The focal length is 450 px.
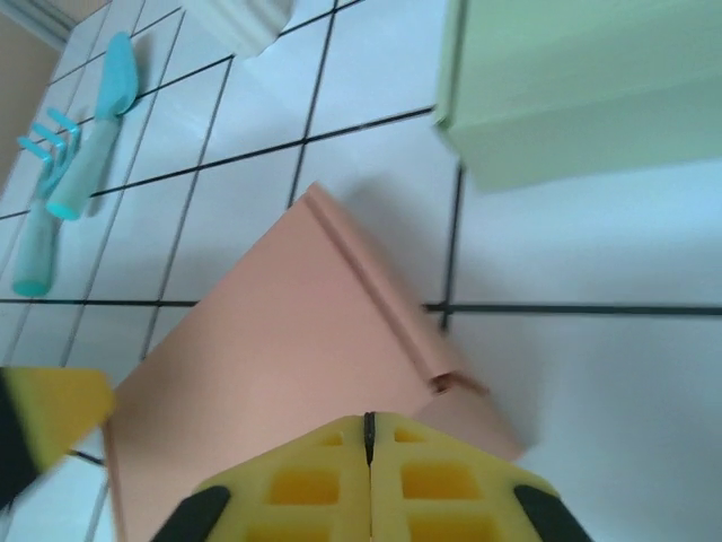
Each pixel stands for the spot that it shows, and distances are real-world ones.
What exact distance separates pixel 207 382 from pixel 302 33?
9.51 inches

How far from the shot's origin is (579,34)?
5.55 inches

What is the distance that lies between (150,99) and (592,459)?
0.430m

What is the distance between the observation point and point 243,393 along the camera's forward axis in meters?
0.170

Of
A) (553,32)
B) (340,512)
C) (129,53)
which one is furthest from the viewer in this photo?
(129,53)

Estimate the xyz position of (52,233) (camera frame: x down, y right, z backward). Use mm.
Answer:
(-39, -286, -409)

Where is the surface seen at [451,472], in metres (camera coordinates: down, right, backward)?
(0.031, 0.014, -0.070)

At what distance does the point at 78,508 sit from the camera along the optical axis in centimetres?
26.4

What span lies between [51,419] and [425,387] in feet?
0.385

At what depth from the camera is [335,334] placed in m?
0.155

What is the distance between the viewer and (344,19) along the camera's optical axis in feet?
0.923

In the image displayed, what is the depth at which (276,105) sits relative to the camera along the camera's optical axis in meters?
0.290

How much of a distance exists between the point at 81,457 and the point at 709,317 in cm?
33.4

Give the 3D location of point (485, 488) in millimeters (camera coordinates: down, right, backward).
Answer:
(30, 17, -62)

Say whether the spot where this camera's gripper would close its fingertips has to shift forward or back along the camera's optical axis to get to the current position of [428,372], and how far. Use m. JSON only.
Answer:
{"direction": "forward", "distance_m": 0.038}

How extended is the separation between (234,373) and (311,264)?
0.053 m

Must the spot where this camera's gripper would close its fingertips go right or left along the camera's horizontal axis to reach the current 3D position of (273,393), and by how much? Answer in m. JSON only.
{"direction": "left", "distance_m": 0.034}

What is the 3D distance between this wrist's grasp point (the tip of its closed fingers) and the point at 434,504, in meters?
0.036

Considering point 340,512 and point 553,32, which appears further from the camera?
point 553,32

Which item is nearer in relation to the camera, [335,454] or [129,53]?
[335,454]

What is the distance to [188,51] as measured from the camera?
1.280 ft

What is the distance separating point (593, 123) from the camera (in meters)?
0.140

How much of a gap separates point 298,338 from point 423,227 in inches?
2.97

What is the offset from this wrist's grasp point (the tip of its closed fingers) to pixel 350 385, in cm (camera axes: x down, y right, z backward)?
(0.1, -0.5, -5.2)

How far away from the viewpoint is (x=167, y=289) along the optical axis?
0.948ft

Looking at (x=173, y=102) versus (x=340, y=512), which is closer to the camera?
(x=340, y=512)

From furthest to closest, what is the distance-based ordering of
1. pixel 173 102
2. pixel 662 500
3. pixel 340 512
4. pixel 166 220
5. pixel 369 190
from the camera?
pixel 173 102, pixel 166 220, pixel 369 190, pixel 662 500, pixel 340 512
